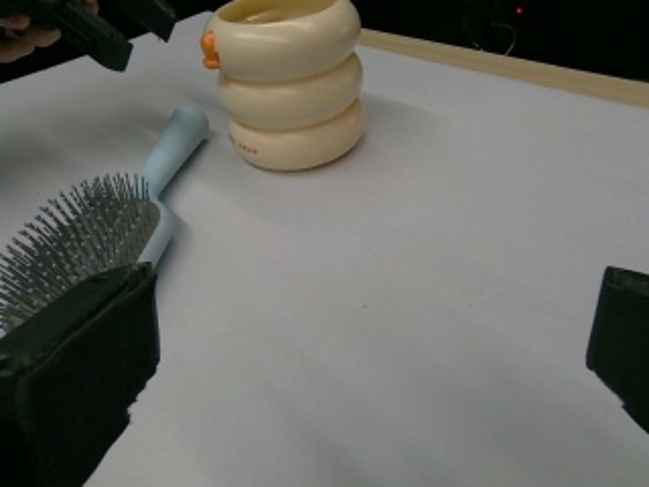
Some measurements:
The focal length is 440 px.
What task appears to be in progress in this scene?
Robotic manipulation of tabletop objects
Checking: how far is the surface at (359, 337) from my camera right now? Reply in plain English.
Depth: 208 millimeters.
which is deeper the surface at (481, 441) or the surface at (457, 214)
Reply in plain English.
That's the surface at (457, 214).
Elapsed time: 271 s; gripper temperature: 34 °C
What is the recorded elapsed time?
271 s
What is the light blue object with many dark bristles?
It is a hairbrush.
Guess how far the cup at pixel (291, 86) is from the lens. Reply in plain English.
Close to 271 millimeters.
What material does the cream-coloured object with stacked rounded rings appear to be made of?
Glazed ceramic or glossy plastic
